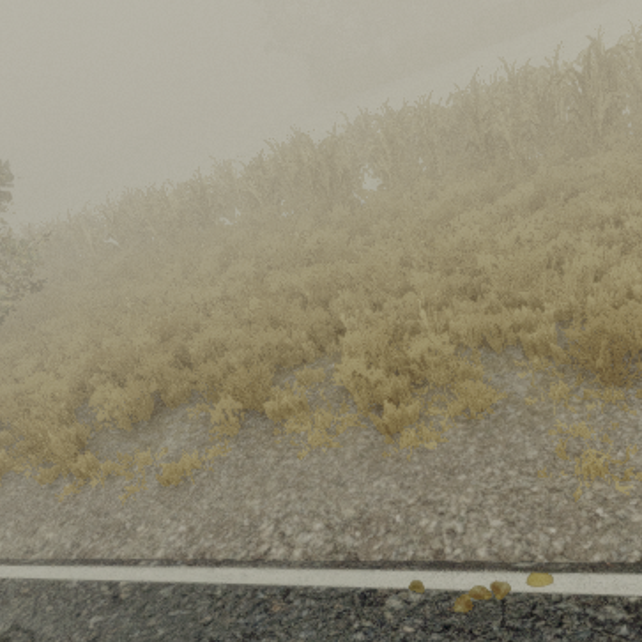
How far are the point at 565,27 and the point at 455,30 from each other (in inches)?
298

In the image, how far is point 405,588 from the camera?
394cm

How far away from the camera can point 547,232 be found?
880 centimetres

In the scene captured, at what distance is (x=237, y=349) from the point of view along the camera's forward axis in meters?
8.72

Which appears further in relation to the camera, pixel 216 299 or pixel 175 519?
pixel 216 299

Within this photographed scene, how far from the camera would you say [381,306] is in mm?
8932

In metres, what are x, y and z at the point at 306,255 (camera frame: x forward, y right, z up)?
(11.71, -0.34, 1.29)

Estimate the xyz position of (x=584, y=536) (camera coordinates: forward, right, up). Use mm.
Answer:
(4047, 1841, -1538)

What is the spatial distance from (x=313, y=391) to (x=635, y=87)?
9.29 metres

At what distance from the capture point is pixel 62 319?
13.3 meters

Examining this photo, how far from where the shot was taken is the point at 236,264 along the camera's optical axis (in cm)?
1211

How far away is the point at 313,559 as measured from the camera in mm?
4555

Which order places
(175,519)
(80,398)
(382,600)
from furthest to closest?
1. (80,398)
2. (175,519)
3. (382,600)

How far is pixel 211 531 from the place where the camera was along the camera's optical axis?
5.32 metres

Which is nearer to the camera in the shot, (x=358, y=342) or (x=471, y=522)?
(x=471, y=522)

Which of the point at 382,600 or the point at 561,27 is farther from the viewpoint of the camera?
the point at 561,27

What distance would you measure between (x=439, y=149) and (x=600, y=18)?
20942 millimetres

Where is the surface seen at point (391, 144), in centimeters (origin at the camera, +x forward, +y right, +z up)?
(1342, 153, 394)

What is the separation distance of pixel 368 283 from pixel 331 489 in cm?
425

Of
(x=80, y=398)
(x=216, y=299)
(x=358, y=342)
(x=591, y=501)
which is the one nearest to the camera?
(x=591, y=501)
